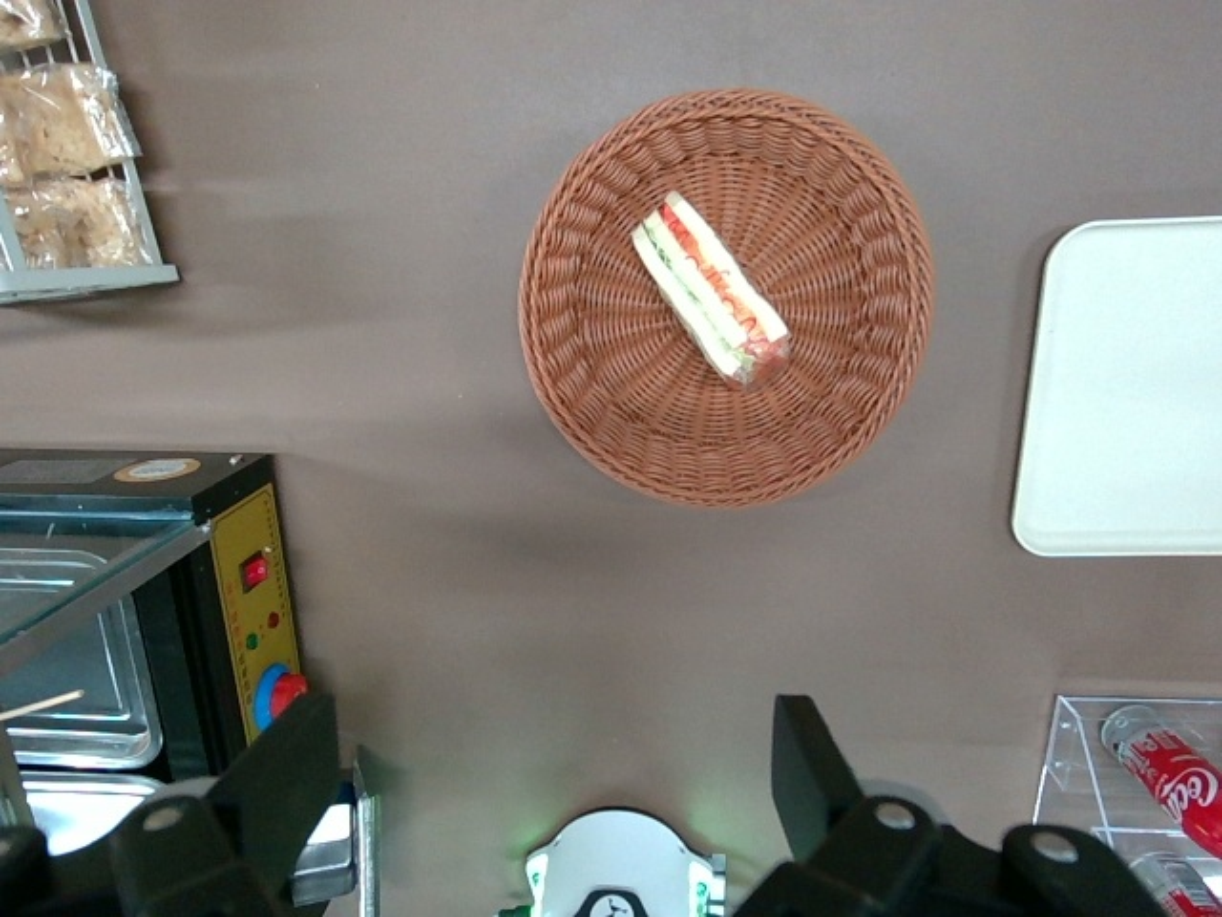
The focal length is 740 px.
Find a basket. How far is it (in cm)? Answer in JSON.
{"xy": [592, 383], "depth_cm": 58.7}
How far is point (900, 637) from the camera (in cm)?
65.1
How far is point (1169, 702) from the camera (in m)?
0.649
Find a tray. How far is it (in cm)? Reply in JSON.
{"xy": [1127, 383], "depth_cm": 57.0}
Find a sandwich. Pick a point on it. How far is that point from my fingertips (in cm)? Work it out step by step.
Where the fingertips would meet: pixel (561, 705), depth ≈ 16.3 cm
Sandwich: pixel (713, 287), depth ≈ 47.9 cm
Forward = object depth - fingertip depth = 47.9 - 16.3 = 31.6 cm
Right of the fingertips ≈ 7.5 cm
Down from the fingertips ≈ -16.9 cm
Distance = √(forward² + right² + down²) = √(31.6² + 7.5² + (-16.9)²) = 36.6 cm
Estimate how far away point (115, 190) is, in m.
0.543
